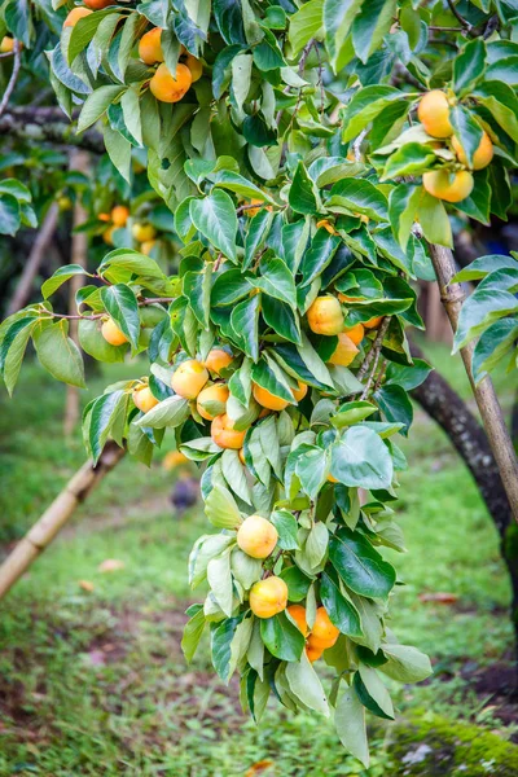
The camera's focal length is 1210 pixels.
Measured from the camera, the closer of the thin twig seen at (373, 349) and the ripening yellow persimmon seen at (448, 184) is the ripening yellow persimmon.
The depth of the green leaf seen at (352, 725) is 1.74 metres.
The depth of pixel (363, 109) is 1.53 metres.
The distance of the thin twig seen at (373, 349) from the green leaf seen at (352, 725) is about 0.54 metres.
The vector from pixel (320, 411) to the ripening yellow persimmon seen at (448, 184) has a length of 0.37 metres.
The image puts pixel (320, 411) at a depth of 1.68 metres.
